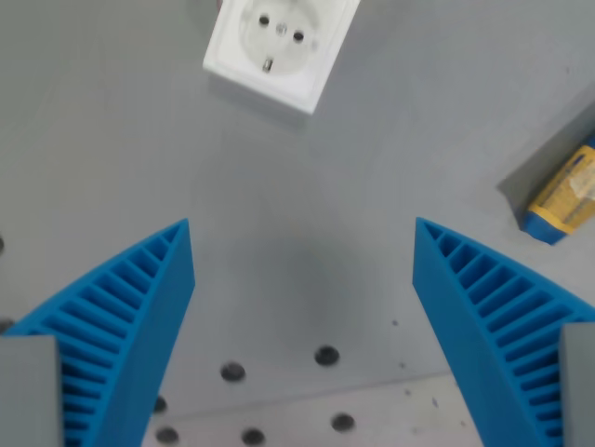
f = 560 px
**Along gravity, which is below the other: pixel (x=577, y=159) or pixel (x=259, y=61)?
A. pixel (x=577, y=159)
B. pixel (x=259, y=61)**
A

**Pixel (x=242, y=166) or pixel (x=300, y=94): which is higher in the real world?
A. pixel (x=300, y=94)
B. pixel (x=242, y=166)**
A

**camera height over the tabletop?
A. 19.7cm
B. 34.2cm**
B

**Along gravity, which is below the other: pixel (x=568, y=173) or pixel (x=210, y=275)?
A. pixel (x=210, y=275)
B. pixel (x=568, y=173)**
A

